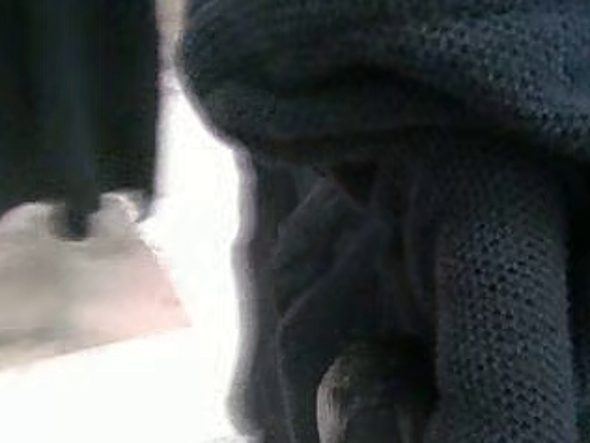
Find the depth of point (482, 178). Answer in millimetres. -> Around 63 mm.
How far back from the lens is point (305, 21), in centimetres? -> Around 6.7 cm.
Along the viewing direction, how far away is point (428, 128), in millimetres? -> Around 66 mm.
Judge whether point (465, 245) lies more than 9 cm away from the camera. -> No.
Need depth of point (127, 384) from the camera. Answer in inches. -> Around 38.8 in.
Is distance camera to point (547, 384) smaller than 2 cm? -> No.
